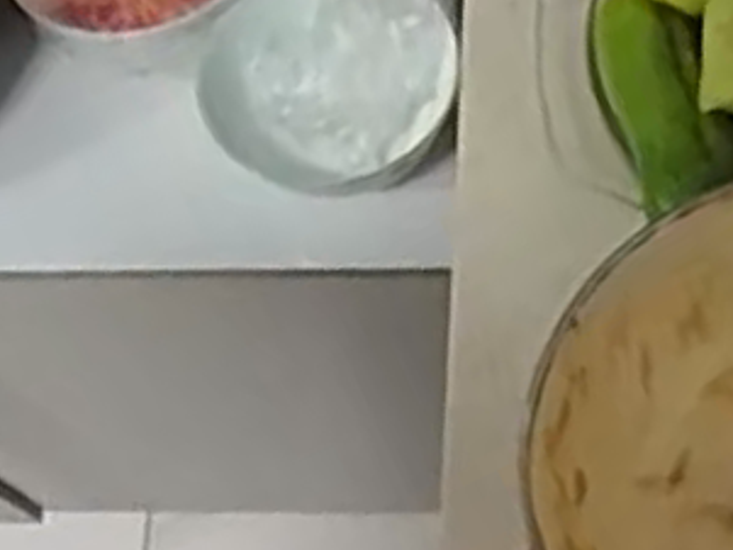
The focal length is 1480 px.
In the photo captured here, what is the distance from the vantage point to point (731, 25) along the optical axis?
515mm

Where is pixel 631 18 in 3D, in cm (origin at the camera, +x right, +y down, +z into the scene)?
(10.0, -9.7, 55.2)

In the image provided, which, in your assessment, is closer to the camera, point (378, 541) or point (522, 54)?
point (522, 54)

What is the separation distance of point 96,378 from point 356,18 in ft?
1.180

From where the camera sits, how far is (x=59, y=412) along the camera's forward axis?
990 mm

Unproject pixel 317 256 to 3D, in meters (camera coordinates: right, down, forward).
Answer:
(-0.021, -0.008, 0.675)

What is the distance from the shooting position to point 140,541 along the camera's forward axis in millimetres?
1272

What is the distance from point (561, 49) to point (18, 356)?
1.378 feet

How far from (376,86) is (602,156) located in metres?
0.119

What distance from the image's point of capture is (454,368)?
59.1cm

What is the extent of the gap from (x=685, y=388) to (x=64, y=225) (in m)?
0.306

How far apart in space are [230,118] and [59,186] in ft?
0.290

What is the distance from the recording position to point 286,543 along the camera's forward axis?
4.109 ft

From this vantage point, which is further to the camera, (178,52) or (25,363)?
(25,363)

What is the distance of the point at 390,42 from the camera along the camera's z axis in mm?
660

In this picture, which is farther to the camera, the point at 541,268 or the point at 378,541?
the point at 378,541

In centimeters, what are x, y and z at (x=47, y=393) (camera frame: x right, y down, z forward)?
(-19.7, 7.4, 96.1)

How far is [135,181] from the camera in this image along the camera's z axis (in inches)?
27.27

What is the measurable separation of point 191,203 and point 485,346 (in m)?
0.161

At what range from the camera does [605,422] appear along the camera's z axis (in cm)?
53.4

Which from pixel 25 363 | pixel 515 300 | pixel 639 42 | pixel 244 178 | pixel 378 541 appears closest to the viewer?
pixel 639 42

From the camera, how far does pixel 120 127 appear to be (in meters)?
0.705

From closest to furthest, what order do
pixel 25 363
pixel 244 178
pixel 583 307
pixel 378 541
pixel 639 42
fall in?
pixel 583 307 < pixel 639 42 < pixel 244 178 < pixel 25 363 < pixel 378 541
